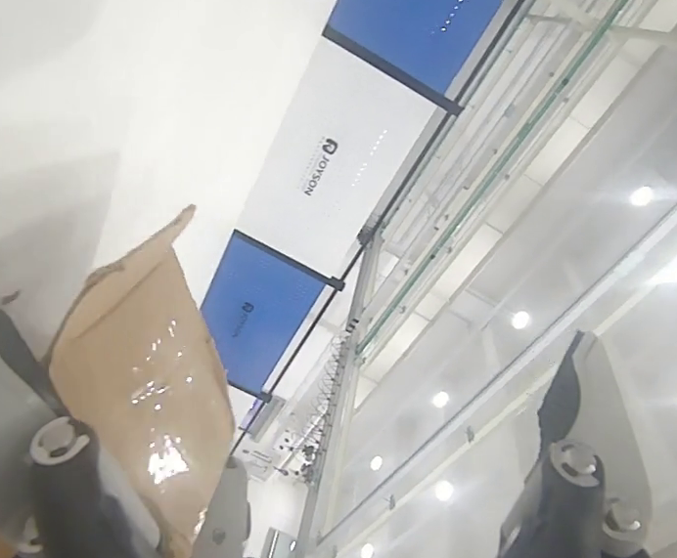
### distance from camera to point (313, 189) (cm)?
I'd estimate 307.9 centimeters.

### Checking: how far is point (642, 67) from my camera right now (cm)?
Somewhere near 479.5 centimeters.

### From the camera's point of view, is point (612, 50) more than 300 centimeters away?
yes

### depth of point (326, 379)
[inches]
Approximately 255.7 inches.

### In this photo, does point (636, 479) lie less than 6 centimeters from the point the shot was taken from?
no

